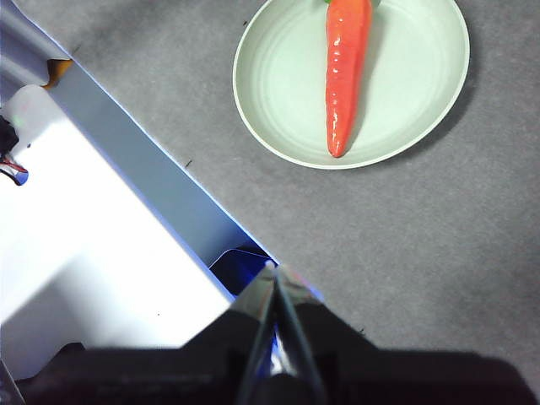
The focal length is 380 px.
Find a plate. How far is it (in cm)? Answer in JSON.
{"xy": [417, 58], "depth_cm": 32.7}
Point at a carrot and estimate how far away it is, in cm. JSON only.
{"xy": [348, 16], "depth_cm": 31.1}
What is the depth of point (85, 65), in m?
0.433
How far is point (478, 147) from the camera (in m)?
0.300
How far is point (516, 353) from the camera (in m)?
0.261
